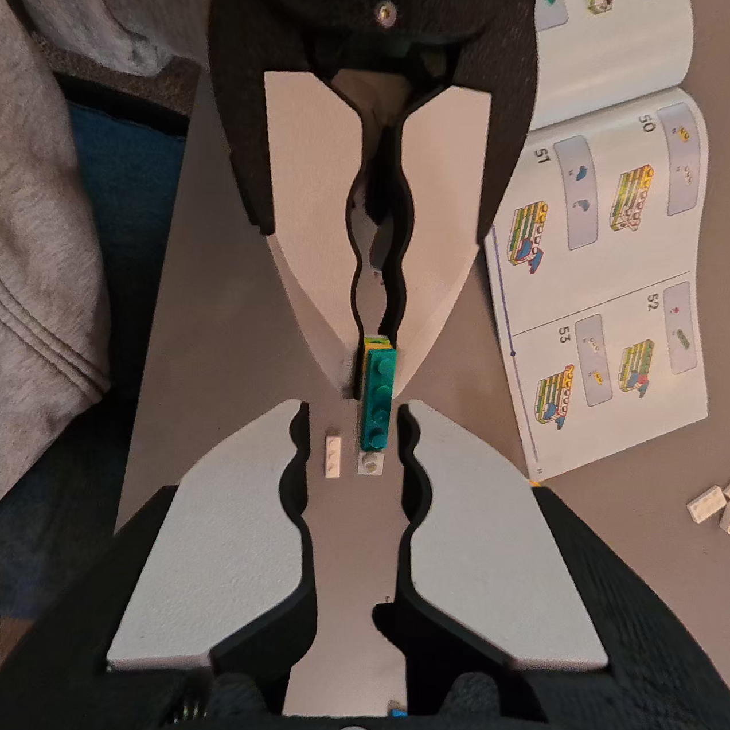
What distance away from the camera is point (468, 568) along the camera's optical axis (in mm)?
72

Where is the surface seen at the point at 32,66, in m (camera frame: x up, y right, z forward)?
(0.122, -0.140, 0.215)

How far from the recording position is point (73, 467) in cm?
35.9

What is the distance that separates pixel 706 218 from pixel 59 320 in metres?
0.381

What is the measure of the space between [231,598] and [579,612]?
5.3 centimetres

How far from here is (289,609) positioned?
2.54 inches

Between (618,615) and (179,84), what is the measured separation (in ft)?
3.172

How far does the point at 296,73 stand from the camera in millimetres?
138

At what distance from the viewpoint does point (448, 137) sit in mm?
145

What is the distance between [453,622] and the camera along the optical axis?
0.206ft

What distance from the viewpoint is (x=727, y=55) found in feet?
0.916

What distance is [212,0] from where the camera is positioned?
0.438ft

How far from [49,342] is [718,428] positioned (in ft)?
1.396

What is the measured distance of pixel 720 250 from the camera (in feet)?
0.958

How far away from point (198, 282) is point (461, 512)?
20.0cm

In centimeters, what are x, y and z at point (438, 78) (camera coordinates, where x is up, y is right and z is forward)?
(7.9, 2.1, 14.6)

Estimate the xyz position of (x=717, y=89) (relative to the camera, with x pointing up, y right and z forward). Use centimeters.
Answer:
(14.4, 19.0, 28.0)
